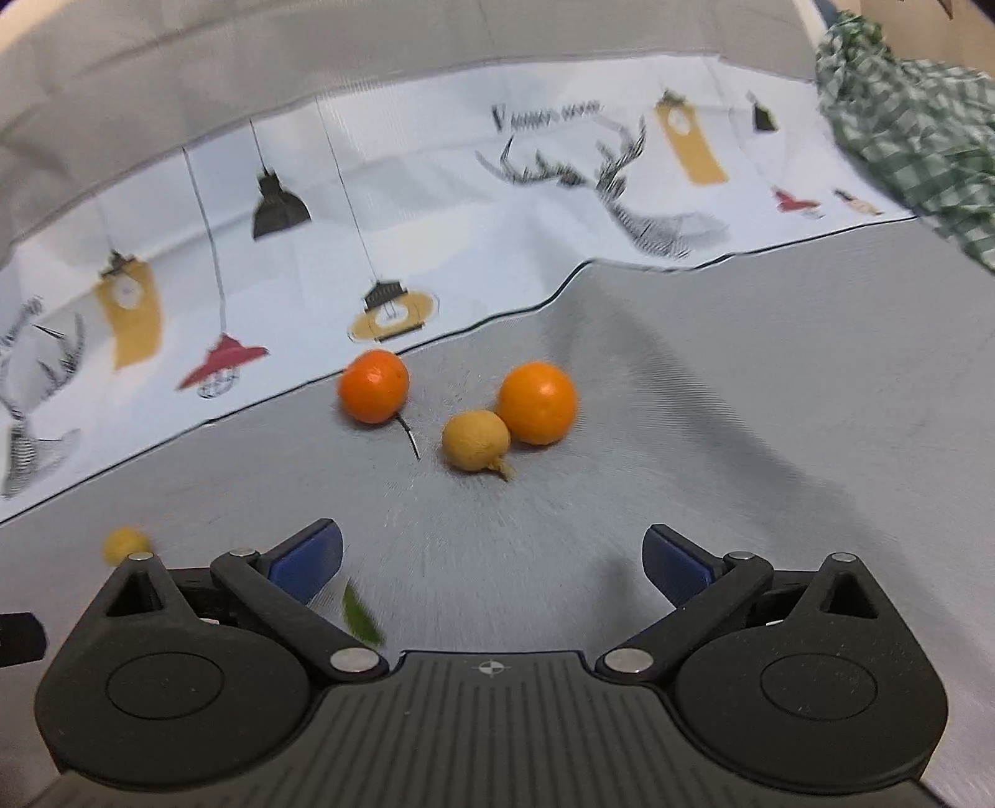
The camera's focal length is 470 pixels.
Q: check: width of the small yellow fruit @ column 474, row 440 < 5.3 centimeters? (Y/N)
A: Y.
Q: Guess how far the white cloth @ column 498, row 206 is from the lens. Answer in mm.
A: 395
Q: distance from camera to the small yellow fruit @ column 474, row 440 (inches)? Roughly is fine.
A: 8
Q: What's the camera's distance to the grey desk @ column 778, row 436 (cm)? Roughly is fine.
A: 19
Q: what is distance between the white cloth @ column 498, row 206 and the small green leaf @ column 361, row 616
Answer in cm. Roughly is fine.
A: 36
